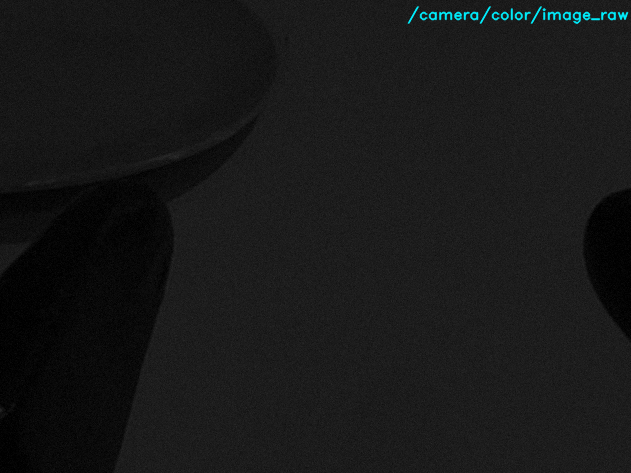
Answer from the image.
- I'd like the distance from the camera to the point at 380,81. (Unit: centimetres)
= 34.6
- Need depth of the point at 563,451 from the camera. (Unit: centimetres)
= 17.1
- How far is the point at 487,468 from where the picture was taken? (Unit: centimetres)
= 16.8
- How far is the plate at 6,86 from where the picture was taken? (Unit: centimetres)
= 32.0
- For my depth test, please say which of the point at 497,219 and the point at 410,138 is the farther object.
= point at 410,138
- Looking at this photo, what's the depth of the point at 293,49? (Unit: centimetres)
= 38.0
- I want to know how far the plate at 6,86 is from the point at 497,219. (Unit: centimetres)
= 23.0
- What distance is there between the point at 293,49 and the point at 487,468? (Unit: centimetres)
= 27.0
